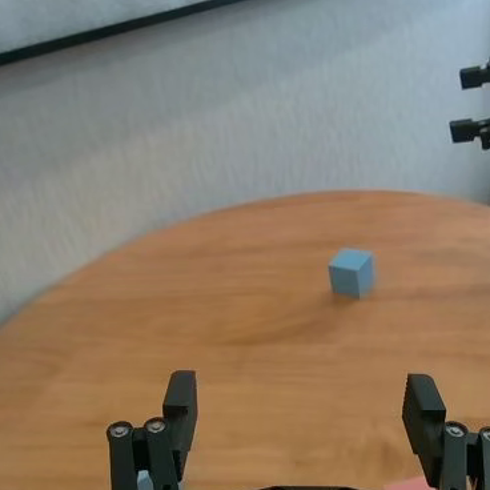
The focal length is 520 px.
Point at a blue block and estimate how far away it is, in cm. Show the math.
Location: (349, 269)
Edge pixels: (351, 249), (351, 296)
Size in pixels = 296 - 249 = 47 px
Physical size ~ 4.3 cm
Depth = focal length * physical size / size in pixels = 520 * 4.3 / 47 = 47.6 cm
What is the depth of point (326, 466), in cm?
32.3
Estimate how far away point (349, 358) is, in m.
0.403
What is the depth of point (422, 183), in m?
1.304
